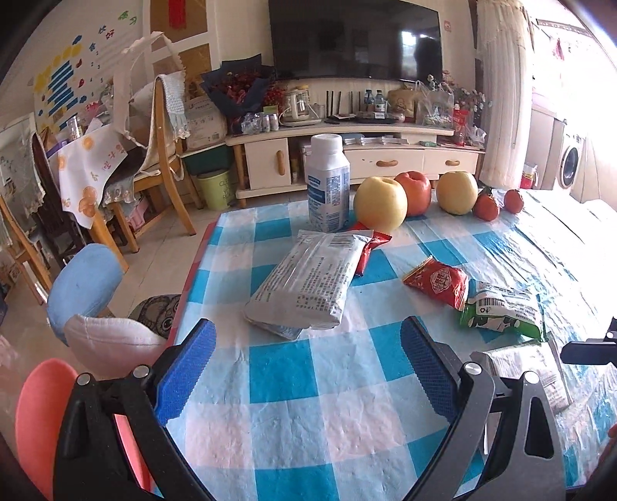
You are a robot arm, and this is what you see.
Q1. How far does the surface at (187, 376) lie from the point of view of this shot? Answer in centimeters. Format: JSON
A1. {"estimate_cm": 7.5}

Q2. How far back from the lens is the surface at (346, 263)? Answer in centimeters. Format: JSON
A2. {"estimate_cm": 22.2}

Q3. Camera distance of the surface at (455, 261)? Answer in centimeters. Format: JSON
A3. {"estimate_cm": 27.2}

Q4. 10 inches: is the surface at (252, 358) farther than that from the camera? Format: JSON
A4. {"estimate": false}

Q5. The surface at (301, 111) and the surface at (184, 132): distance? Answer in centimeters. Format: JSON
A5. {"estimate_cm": 66.3}

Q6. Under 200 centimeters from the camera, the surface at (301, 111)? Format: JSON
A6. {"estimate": true}

